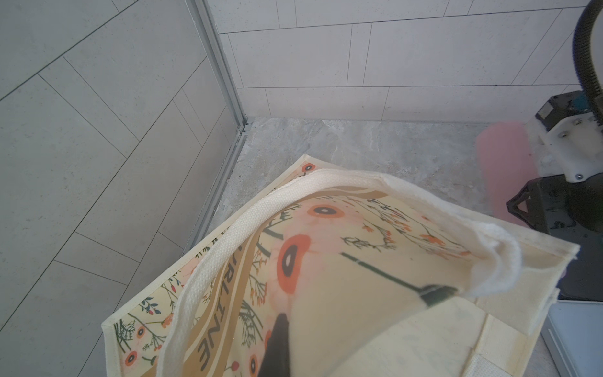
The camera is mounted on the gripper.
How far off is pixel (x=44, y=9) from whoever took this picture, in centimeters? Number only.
23.5
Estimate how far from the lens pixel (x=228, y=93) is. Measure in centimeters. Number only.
57.5
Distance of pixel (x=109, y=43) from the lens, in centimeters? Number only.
29.9
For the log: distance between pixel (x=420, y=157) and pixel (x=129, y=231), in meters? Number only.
0.573
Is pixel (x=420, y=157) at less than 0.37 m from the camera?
no
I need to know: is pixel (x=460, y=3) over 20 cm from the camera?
yes
